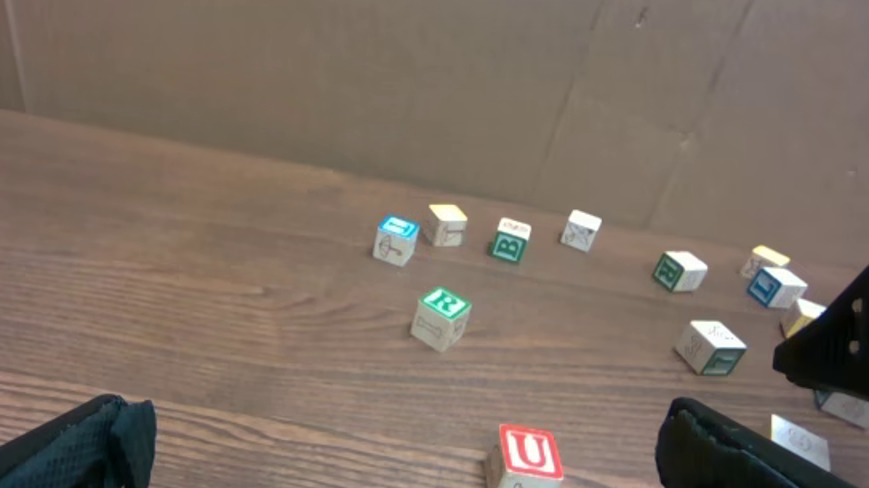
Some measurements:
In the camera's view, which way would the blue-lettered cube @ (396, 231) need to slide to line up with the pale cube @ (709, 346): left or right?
right
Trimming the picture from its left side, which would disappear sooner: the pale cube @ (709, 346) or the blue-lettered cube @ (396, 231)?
the blue-lettered cube
